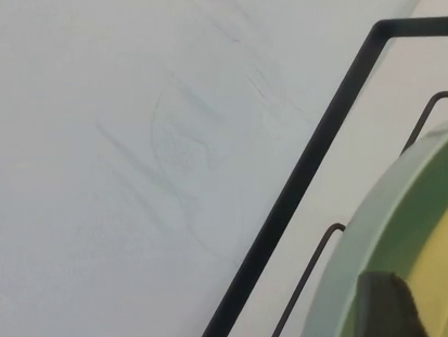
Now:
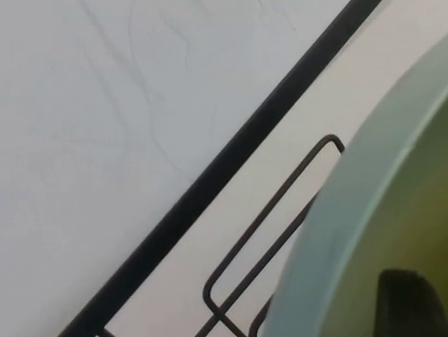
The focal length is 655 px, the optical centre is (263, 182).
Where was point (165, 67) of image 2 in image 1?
[192, 169]
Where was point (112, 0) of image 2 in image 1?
[136, 125]
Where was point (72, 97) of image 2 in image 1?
[118, 213]
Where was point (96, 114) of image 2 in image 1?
[140, 223]
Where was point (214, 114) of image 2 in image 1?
[243, 197]
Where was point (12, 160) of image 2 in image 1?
[78, 278]
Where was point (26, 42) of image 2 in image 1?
[71, 179]
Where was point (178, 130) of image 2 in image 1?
[214, 219]
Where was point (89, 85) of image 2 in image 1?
[130, 200]
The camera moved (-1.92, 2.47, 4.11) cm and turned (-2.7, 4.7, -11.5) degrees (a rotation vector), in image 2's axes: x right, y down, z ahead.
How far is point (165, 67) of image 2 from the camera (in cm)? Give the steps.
In image 1: (192, 169)
Lens distortion: small
Without the rotation = (192, 169) rotated by (2.7, -4.7, 11.5) degrees = (144, 118)
Parallax in y = 118 − 67 = 51 px
Pixels from centre = 118 − 182 = -64 px
Depth = (focal length × move down − pixels from centre × move ahead) / parallax = (655 × 2.47 − (-64) × 4.11) / 51 = (1617.85 − (-263.04)) / 51 = 1880.89 / 51 = 36.9 cm
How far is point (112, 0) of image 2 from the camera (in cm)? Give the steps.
In image 1: (136, 125)
Lens distortion: small
Without the rotation = (136, 125) rotated by (2.7, -4.7, 11.5) degrees = (96, 62)
Parallax in y = 62 − 0 = 62 px
Pixels from centre = 62 − 182 = -120 px
Depth = (focal length × move down − pixels from centre × move ahead) / parallax = (655 × 2.47 − (-120) × 4.11) / 62 = (1617.85 − (-493.2)) / 62 = 2111.05 / 62 = 34.0 cm
